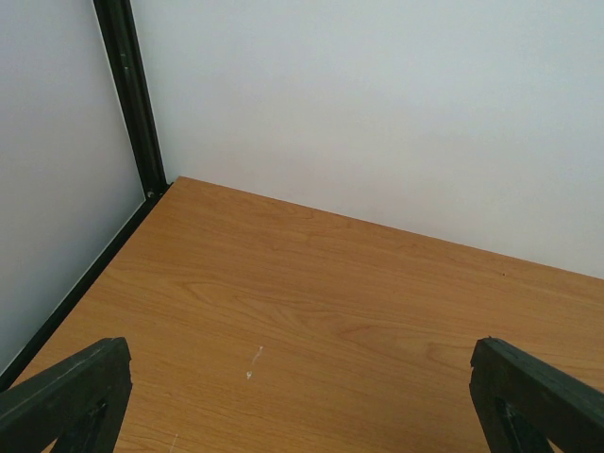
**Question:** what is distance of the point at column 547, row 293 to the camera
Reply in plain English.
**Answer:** The camera is 20.5 in from the point at column 547, row 293.

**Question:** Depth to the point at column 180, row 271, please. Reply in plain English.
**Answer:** 19.0 in.

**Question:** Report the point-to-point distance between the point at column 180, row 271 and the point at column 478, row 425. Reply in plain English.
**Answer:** About 15.2 in, straight-line.

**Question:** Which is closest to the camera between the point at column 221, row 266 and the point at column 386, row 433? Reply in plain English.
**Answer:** The point at column 386, row 433 is nearer the lens.

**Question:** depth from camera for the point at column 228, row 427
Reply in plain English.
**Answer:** Roughly 14.1 in from the viewpoint.

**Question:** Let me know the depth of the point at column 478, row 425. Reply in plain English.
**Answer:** Close to 15.1 in.

